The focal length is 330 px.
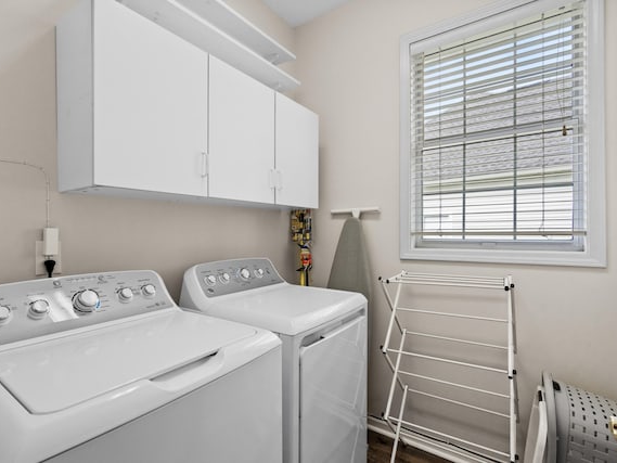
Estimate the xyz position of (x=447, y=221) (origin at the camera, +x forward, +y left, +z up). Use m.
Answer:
(1.95, -0.81, 0.06)

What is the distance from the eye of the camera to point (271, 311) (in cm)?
132

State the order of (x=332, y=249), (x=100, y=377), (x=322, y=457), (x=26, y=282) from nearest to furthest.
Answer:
(x=100, y=377) < (x=26, y=282) < (x=322, y=457) < (x=332, y=249)

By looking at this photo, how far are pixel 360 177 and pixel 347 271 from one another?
625 mm

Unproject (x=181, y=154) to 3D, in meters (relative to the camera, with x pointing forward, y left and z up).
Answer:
(1.31, 0.52, 0.31)

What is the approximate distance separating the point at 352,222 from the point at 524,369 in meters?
1.18

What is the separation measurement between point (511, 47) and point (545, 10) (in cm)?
19

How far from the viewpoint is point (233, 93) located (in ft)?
5.05

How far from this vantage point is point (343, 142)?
225cm

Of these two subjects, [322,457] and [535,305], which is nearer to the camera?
[322,457]

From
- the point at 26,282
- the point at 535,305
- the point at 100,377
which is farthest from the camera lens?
the point at 535,305

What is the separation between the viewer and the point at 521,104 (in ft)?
5.72

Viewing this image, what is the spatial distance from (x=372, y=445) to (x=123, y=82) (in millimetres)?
2227

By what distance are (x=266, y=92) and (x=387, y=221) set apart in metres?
1.05

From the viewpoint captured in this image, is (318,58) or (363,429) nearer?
(363,429)

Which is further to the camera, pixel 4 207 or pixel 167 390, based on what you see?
pixel 4 207

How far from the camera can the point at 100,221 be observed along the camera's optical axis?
4.51ft

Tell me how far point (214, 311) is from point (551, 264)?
159 cm

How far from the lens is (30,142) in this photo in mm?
1181

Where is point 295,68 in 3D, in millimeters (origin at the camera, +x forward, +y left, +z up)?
(2484, 101, 1232)

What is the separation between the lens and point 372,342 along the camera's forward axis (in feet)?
6.98

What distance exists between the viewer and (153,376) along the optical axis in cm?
75

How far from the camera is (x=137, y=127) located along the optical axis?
1163 millimetres
